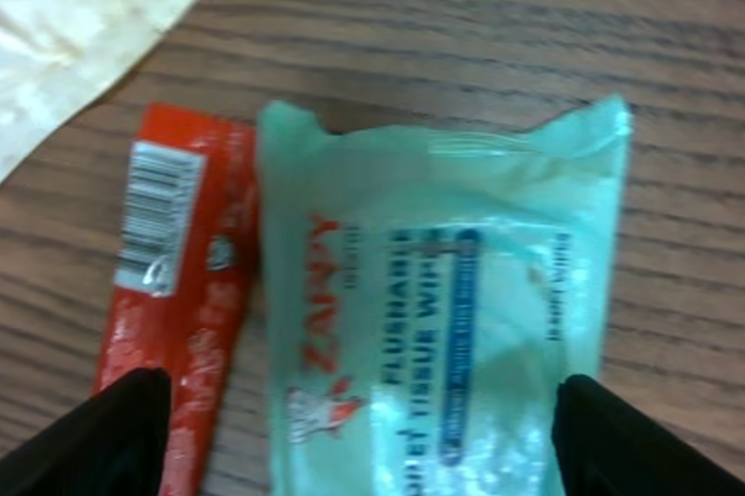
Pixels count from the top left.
### What depth does the camera see the barcode label at, in meters?
0.130 m.

### What depth does the camera see the teal packet at (x=439, y=229) at, in meters?
0.109 m.

### What depth does the camera see the long red stick packet at (x=186, y=264) at, in meters?
0.128 m.

### Quick check: width of the barcode label, in meters?
0.014 m.

### The barcode label — how long is it, in meters?
0.032 m.

